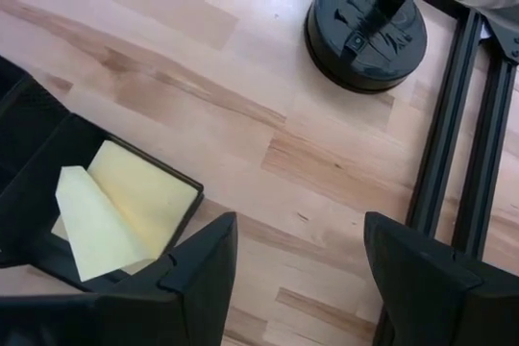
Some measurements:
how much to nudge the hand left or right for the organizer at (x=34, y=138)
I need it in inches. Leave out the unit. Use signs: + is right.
-6.3

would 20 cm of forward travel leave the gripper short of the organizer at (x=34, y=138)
No.

